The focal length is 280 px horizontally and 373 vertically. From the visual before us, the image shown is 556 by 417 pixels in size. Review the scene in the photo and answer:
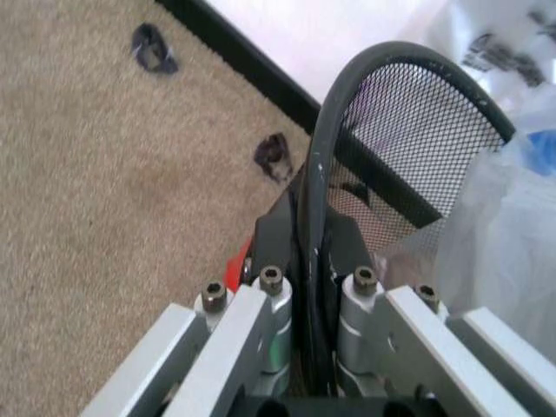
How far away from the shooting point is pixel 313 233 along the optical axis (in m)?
0.106

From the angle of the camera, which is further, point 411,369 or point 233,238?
point 233,238

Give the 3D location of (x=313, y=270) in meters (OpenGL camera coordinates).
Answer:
(0.013, -0.016, -0.102)

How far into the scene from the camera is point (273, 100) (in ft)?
1.489

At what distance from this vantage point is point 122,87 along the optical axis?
36.0cm

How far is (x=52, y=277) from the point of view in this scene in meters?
0.281

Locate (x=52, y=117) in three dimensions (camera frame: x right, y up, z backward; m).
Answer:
(-0.255, 0.078, -0.316)

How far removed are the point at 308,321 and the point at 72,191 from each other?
1.045 ft

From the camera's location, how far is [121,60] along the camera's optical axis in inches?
14.47

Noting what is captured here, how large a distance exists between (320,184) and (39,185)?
32.5cm

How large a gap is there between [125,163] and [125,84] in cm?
8.4

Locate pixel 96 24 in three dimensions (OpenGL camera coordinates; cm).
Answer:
(-23.6, 18.2, -36.6)

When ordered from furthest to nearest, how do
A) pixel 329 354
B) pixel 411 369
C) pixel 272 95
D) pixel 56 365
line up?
pixel 272 95 > pixel 56 365 > pixel 329 354 > pixel 411 369

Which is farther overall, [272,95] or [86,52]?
[272,95]

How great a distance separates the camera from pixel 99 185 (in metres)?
0.321

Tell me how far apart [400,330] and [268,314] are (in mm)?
35

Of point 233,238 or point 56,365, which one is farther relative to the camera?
point 233,238

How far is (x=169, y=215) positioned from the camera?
346 mm

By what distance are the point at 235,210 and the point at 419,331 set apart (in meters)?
0.334

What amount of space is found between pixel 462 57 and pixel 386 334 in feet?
0.976

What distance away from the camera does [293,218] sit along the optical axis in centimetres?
11.6

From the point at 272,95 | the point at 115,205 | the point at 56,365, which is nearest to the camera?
the point at 56,365

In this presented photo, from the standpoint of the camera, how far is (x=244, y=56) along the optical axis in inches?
16.69
